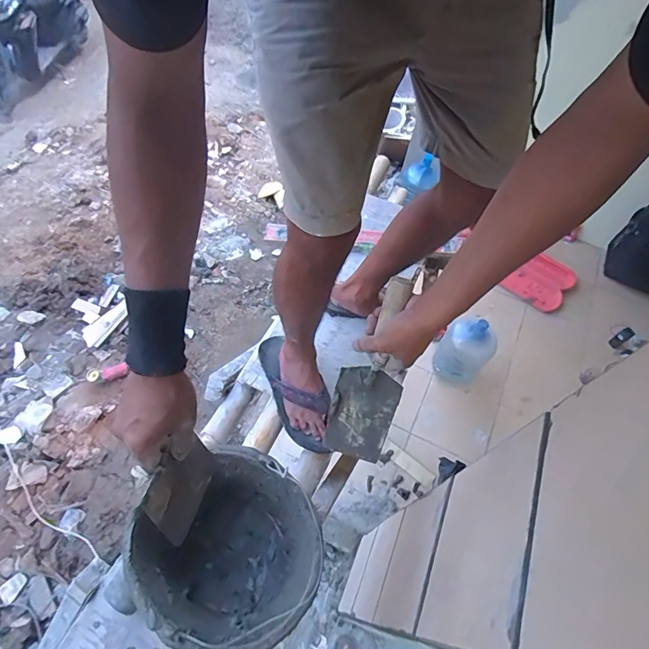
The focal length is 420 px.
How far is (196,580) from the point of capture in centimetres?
75.6

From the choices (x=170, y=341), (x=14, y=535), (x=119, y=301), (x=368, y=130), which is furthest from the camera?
(x=119, y=301)

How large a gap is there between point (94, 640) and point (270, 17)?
92.6cm

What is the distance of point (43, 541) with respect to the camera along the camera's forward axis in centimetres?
191.9

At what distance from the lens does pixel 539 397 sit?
2.41 metres

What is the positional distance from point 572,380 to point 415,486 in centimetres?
113.4

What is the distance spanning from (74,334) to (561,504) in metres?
2.64

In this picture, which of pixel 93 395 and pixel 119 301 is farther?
pixel 119 301

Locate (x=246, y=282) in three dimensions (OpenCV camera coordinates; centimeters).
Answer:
(-53.7, -28.7, 289.3)

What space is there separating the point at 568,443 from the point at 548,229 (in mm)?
264

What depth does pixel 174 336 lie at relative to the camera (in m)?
0.44

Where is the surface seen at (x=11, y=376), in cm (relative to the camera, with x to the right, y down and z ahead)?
(-172.7, 28.6, 233.1)

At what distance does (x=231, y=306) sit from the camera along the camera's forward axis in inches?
107.00

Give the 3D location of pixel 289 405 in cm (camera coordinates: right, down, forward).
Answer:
(-7.5, 17.3, 91.2)

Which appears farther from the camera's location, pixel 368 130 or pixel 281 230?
pixel 281 230

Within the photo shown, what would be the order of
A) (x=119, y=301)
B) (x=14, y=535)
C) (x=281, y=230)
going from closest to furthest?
(x=281, y=230)
(x=14, y=535)
(x=119, y=301)

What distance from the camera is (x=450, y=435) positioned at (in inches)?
91.79

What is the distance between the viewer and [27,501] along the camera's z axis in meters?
2.00

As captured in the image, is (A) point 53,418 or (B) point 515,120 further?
(A) point 53,418

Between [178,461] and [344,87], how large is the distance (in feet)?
1.48

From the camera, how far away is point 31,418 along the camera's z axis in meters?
2.18

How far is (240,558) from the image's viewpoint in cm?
77.5

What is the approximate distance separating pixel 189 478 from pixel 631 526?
0.44 m
